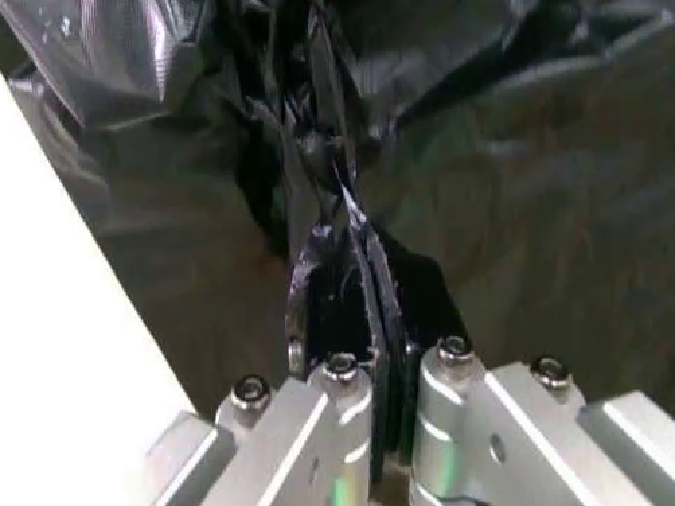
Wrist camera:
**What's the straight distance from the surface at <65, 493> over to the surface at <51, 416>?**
about 0.088 metres

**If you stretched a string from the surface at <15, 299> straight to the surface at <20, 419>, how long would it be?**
about 0.123 metres

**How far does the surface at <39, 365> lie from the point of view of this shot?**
about 0.346 metres

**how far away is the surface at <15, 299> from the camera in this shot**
about 0.317 metres

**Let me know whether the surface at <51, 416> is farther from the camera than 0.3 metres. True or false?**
true

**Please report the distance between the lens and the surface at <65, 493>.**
about 0.422 metres

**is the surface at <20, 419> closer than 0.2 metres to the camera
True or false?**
false

